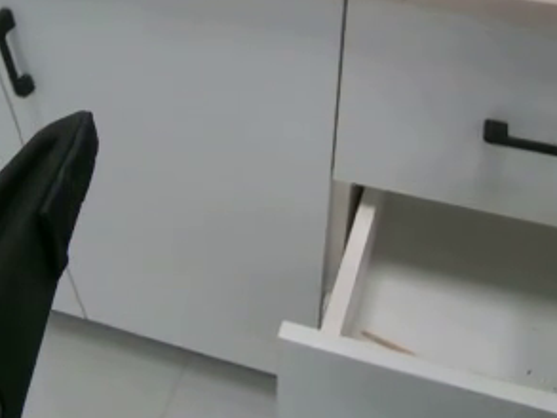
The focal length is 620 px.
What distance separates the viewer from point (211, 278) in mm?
827

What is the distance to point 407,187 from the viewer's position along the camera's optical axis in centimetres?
62.3

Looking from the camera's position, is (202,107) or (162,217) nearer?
(202,107)

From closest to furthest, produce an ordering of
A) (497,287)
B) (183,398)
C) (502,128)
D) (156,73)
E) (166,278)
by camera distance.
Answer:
(502,128) → (156,73) → (497,287) → (166,278) → (183,398)

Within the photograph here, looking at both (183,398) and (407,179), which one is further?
(183,398)

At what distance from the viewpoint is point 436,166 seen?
59.6 cm

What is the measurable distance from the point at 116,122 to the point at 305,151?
0.212 m

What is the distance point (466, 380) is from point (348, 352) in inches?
3.76

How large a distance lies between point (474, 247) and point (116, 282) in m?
0.497

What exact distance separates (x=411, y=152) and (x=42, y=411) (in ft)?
2.473

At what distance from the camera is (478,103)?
1.755 ft

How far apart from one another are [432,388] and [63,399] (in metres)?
0.714

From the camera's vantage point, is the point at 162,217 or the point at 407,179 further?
the point at 162,217

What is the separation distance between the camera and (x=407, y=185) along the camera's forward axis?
623 millimetres

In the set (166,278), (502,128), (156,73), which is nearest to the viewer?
(502,128)

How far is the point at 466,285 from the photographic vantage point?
763 mm

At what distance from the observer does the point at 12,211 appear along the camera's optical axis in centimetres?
10.0

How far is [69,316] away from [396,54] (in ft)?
2.631

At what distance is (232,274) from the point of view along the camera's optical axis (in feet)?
2.649

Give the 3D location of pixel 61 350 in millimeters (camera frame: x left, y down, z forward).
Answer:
(363, 236, 1067)

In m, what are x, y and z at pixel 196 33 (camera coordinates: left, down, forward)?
(0.075, -0.163, 0.567)

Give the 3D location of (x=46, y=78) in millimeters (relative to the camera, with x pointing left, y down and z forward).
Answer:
(249, -141, 665)

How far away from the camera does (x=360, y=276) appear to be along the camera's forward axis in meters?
0.663
